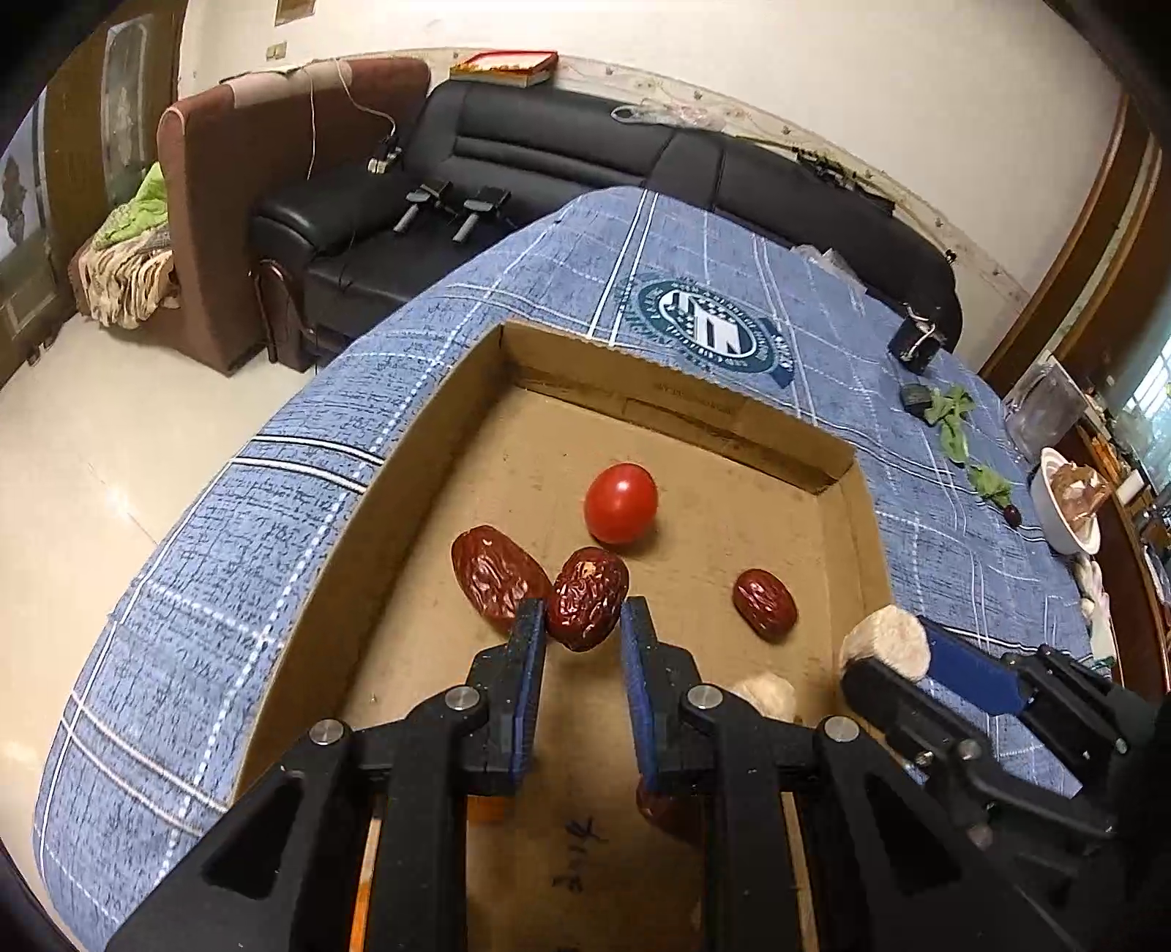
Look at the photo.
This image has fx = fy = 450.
Quick check: is the tomato at 620,502 less than 20 mm wide? Reply YES or NO.
NO

Assuming the small date at 765,605 stays put, should the cardboard box at 776,447 be carried down or up in the picture to reach it?
down

To be at the large date at 492,572, must the cardboard box at 776,447 go farther from the camera or closer to it?
closer

